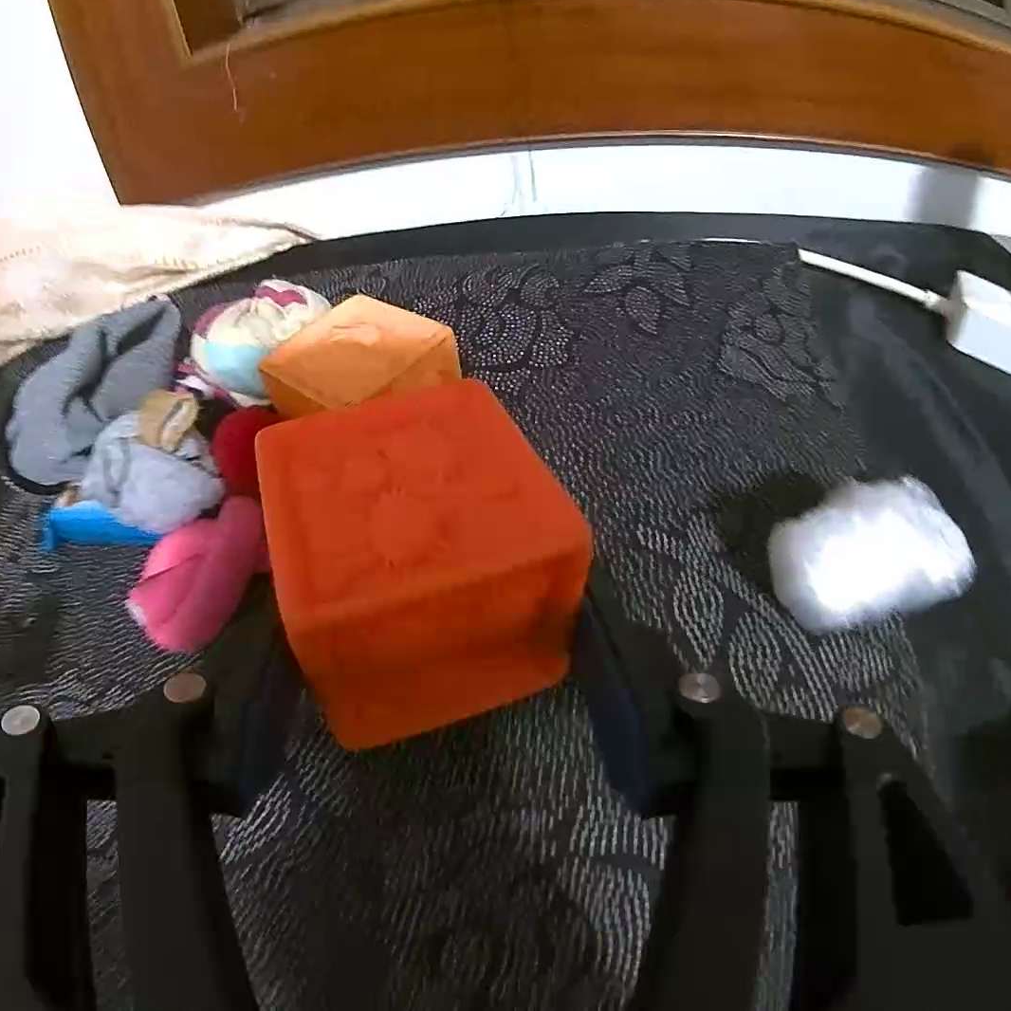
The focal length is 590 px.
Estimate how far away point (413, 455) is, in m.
0.111
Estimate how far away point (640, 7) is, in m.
0.269
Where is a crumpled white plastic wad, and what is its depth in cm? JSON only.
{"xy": [870, 550], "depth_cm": 12.8}
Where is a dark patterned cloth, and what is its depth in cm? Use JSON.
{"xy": [689, 367], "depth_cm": 24.1}
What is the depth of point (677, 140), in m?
0.330
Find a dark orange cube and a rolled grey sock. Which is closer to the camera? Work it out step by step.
Dark orange cube: pixel (423, 556), depth ≈ 9.2 cm
Rolled grey sock: pixel (147, 475), depth ≈ 17.5 cm
Depths: 9.2 < 17.5
Answer: dark orange cube
